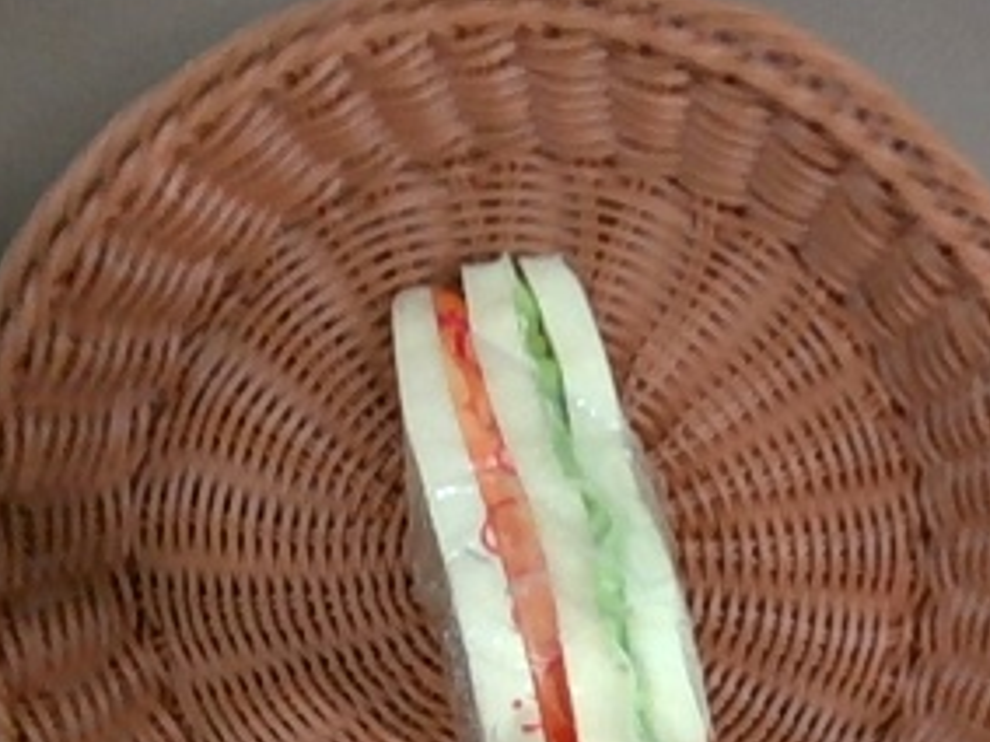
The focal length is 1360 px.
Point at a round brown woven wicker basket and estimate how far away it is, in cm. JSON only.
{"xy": [190, 656], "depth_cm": 38.3}
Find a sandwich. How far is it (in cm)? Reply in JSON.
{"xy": [533, 491], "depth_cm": 29.9}
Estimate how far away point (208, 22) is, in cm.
36.1
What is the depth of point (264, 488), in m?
0.369
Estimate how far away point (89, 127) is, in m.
0.366
